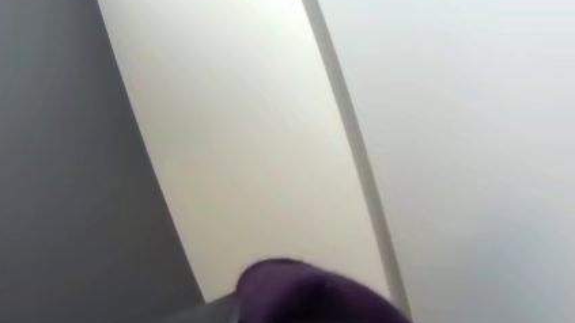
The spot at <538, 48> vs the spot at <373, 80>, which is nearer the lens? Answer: the spot at <538, 48>
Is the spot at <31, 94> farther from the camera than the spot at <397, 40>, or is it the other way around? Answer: the spot at <31, 94>
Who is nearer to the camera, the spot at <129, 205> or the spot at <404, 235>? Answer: the spot at <404, 235>
